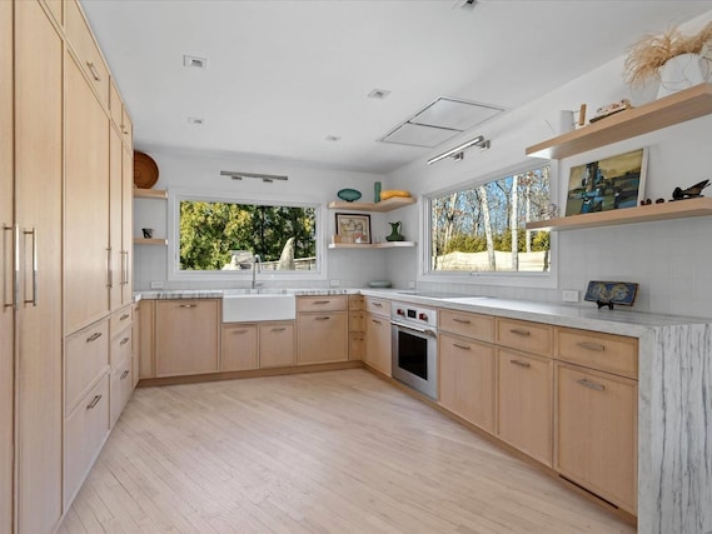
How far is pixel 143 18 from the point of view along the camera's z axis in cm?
213

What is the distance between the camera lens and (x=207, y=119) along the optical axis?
141 inches

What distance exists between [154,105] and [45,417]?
2.58m

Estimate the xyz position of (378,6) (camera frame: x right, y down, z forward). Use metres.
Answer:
(0.11, -1.30, 2.07)

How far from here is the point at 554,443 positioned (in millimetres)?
2284

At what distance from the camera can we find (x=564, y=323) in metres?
2.20

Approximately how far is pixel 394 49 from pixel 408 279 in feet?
9.75

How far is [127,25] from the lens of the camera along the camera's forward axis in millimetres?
2192

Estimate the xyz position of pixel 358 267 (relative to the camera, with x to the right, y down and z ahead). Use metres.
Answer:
(0.03, 0.00, 5.49)

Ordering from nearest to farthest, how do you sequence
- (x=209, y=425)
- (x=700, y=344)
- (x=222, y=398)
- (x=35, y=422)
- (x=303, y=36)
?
1. (x=35, y=422)
2. (x=700, y=344)
3. (x=303, y=36)
4. (x=209, y=425)
5. (x=222, y=398)

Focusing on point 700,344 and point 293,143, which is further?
point 293,143

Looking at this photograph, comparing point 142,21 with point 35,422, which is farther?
point 142,21

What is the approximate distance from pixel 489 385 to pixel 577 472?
2.38 ft

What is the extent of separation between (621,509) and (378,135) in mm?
3341

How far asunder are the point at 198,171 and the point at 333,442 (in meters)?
3.41

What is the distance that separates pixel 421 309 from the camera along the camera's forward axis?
11.7ft

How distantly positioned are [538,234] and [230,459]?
272 cm

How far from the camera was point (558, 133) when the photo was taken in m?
2.78

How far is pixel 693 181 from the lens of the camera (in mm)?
2206

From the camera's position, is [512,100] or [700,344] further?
[512,100]

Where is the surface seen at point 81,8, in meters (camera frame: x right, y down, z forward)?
(-1.35, -1.27, 2.00)

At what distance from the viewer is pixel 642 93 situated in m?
2.37

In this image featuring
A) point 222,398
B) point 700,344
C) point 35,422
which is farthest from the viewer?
point 222,398
